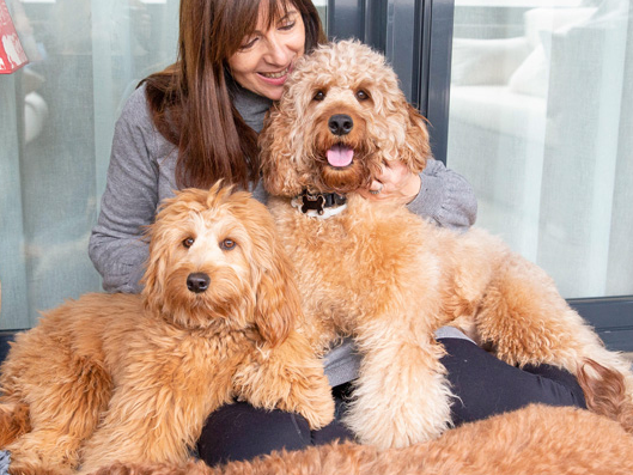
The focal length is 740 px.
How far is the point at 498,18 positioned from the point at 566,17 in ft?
0.84

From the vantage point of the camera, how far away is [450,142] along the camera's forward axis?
2.69m

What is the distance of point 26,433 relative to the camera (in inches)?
59.3

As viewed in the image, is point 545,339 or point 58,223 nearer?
point 545,339

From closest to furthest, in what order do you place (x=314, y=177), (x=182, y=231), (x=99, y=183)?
1. (x=182, y=231)
2. (x=314, y=177)
3. (x=99, y=183)

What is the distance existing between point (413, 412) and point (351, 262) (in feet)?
1.06

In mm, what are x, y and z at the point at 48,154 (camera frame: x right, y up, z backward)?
(-901, 278, -2447)

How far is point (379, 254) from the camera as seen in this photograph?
1536 millimetres

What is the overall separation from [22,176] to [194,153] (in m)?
1.03

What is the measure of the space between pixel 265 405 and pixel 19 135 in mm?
1495

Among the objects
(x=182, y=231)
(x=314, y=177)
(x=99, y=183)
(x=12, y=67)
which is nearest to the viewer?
(x=182, y=231)

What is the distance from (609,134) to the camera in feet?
8.99

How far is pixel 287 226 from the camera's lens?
160 cm

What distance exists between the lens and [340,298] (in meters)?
1.54

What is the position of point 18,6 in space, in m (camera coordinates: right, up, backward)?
(-0.95, 0.74, -2.30)

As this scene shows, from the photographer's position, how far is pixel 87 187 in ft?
8.21

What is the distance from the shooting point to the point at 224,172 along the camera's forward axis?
66.3 inches

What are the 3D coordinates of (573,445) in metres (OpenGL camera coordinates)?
(0.45, -0.36, -1.31)

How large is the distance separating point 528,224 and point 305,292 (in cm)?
154

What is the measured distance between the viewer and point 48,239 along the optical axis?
2.53m

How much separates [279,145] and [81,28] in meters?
1.18

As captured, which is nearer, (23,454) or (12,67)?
(23,454)

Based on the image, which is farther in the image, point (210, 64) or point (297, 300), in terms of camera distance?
point (210, 64)
